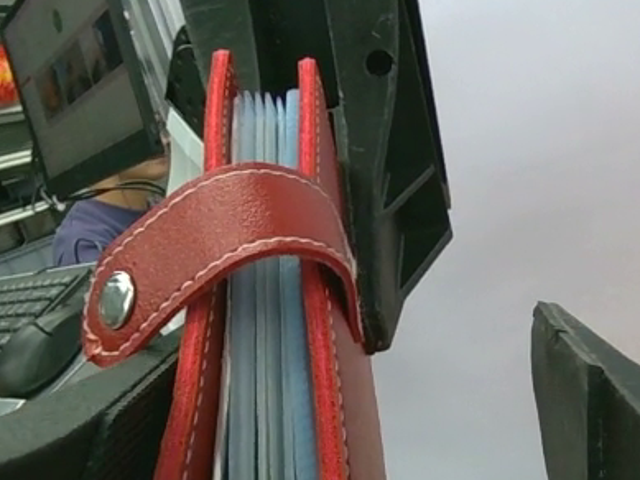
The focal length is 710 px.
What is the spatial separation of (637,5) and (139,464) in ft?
1.952

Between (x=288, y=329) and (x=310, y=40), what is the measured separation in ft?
0.428

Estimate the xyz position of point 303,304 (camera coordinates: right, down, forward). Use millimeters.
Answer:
(-2, 11, 120)

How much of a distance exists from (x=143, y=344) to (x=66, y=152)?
69.7 cm

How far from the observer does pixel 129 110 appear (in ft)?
2.019

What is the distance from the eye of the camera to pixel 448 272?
0.699 meters

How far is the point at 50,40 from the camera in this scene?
71.5 cm

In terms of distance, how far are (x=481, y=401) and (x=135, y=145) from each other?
418 mm

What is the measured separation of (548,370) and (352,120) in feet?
0.310

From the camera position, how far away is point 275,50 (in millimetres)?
224

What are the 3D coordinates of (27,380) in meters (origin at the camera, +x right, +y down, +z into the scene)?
(-0.215, 0.104, 0.559)

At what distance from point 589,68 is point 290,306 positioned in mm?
555

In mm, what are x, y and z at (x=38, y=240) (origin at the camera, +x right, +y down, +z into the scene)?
(-1771, 2, 4781)

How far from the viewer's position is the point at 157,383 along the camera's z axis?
0.349ft

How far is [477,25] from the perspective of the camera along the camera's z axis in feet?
2.047

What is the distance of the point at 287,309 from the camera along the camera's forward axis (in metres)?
0.120

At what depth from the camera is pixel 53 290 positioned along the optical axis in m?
0.692

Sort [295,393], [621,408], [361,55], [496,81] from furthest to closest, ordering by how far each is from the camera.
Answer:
[496,81] → [361,55] → [295,393] → [621,408]

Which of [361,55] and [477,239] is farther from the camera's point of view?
[477,239]

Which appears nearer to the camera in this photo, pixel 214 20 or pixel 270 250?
pixel 270 250

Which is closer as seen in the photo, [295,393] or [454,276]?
[295,393]

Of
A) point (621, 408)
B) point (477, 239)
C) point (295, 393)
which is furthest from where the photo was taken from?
point (477, 239)

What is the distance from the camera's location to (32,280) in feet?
2.466
